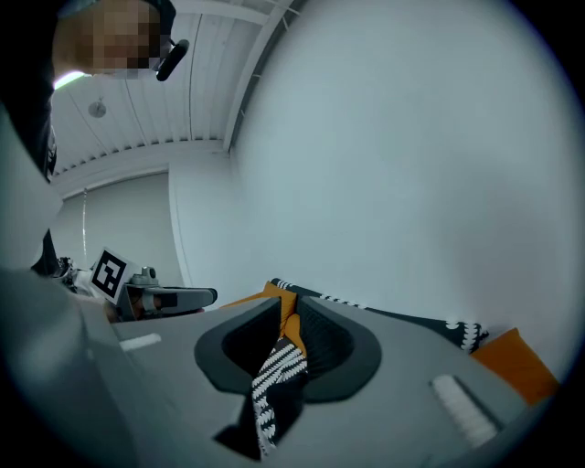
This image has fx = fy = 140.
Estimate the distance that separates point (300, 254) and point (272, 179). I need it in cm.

~64.7 cm

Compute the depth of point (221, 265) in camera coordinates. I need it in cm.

~179.6 cm

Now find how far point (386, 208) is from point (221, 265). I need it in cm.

~196.6 cm

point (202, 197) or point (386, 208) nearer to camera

point (386, 208)

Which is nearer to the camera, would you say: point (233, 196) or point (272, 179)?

point (272, 179)

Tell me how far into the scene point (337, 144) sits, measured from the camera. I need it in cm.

~56.4 cm

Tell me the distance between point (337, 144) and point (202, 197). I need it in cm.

~193.9 cm

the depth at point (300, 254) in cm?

~95.9 cm

